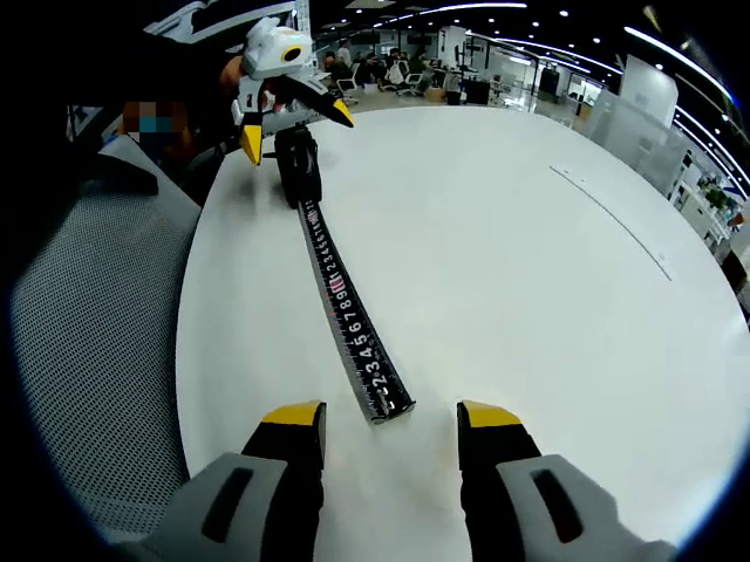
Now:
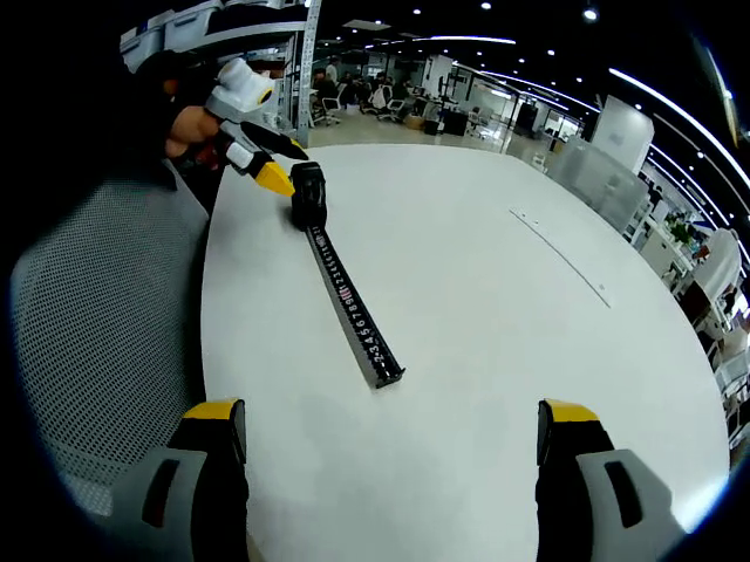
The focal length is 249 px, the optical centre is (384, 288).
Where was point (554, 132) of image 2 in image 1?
[579, 96]
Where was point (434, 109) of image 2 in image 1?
[454, 79]
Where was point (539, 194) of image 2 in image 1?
[578, 153]
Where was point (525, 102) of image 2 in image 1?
[546, 67]
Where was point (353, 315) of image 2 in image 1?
[345, 315]
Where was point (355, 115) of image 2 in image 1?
[374, 93]
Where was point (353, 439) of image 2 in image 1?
[340, 491]
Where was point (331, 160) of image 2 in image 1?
[338, 130]
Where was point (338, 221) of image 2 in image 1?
[339, 192]
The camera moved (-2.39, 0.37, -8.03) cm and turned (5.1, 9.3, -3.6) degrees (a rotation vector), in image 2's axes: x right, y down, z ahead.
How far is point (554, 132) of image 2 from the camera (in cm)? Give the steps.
Same point in image 1: (579, 96)
Lens distortion: too large to triangulate
Depth ~ 397.7 cm
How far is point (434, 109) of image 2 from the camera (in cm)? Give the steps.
Same point in image 1: (454, 79)
Lens distortion: too large to triangulate
Depth ~ 383.1 cm
